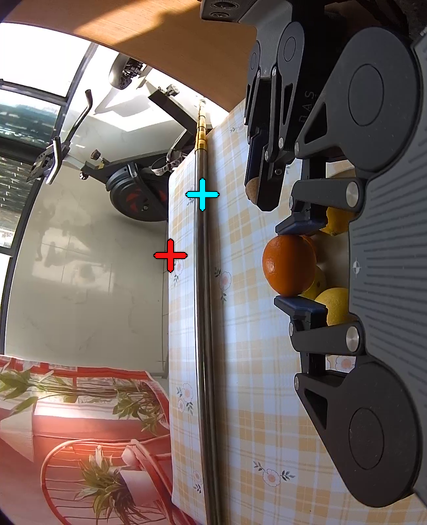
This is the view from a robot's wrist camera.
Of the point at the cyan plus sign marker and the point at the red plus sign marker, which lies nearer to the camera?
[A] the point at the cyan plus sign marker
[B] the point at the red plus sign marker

A

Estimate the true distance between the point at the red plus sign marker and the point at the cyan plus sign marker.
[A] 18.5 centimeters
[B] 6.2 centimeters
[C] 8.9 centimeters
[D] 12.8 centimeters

A

